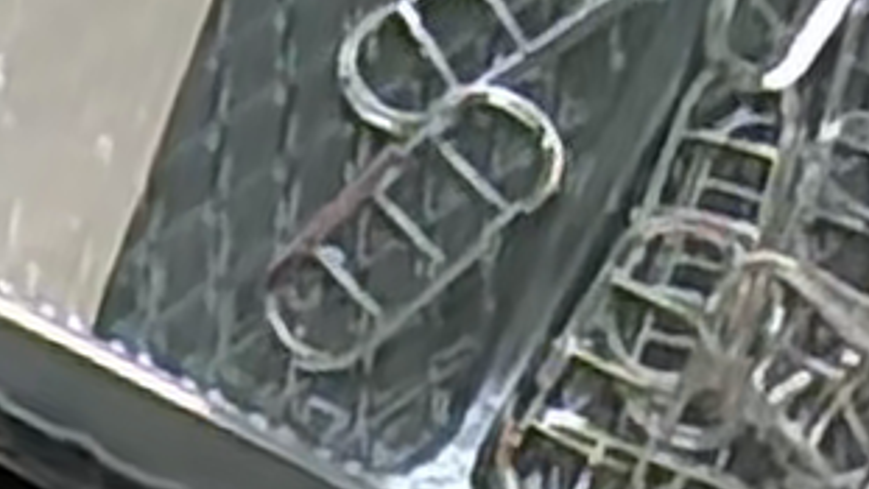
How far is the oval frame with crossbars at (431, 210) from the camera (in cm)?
33.5
